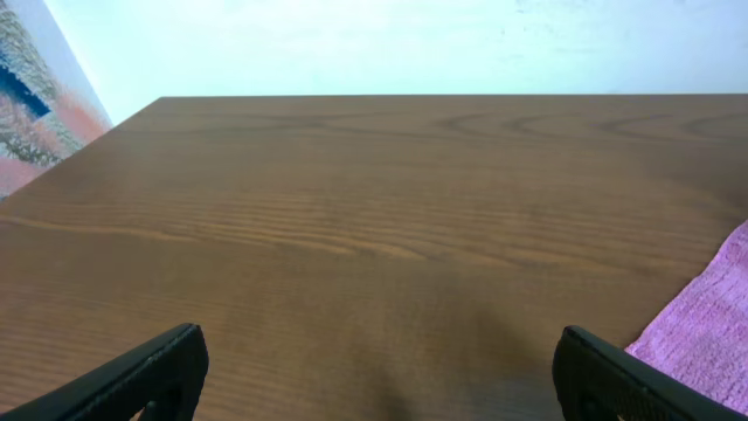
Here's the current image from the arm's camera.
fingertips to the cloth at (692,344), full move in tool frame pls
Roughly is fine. Move the gripper 21 centimetres right, 11 centimetres down and 11 centimetres forward.
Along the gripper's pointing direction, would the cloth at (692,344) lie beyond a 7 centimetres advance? Yes.
